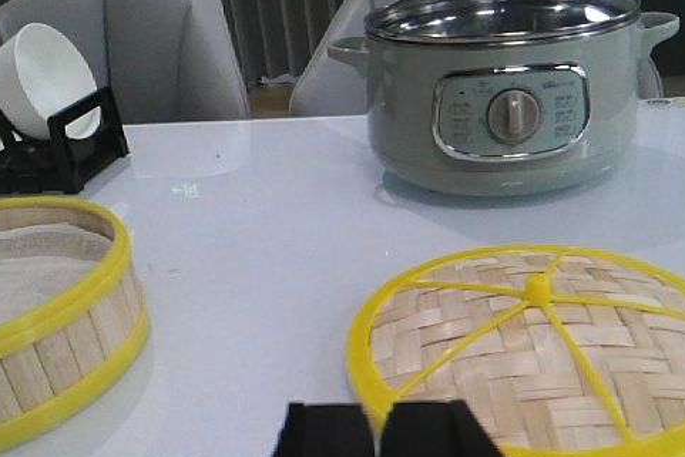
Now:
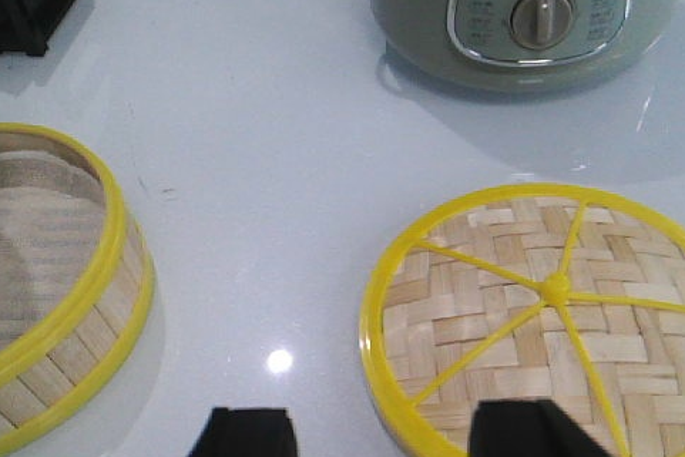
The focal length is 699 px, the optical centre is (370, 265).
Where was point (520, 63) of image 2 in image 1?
[499, 158]
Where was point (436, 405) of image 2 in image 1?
[422, 393]
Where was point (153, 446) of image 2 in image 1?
[125, 454]
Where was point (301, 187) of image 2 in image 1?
[299, 265]
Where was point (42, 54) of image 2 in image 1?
[77, 193]
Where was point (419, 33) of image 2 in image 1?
[409, 144]
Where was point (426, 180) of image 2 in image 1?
[417, 256]
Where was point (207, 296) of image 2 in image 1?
[199, 340]
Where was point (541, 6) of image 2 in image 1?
[511, 103]
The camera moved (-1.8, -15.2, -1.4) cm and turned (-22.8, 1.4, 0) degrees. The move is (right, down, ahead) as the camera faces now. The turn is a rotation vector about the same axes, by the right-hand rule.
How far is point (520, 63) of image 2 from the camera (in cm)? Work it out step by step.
In image 1: (499, 158)
Lens distortion: small
With the camera's turn undone = (499, 158) rotated by (22.8, -1.4, 0) degrees = (500, -162)
Disparity in y = -162 - 63 = -225 px
Pixels from centre = -162 - 265 = -427 px
Depth = (focal length * move down - pixels from centre * move ahead) / disparity = (699 * (-15.2) - (-427) * (-1.4)) / (-225) = (-10624.8 - 597.8) / (-225) = -11222.6 / (-225) = 49.9 cm
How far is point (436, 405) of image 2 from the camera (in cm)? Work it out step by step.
In image 1: (422, 393)
Lens distortion: small
With the camera's turn undone = (422, 393) rotated by (22.8, -1.4, 0) degrees = (405, 111)
Disparity in y = 111 - 405 = -294 px
Pixels from centre = 111 - 265 = -154 px
Depth = (focal length * move down - pixels from centre * move ahead) / disparity = (699 * (-15.2) - (-154) * (-1.4)) / (-294) = (-10624.8 - 215.6) / (-294) = -10840.4 / (-294) = 36.9 cm
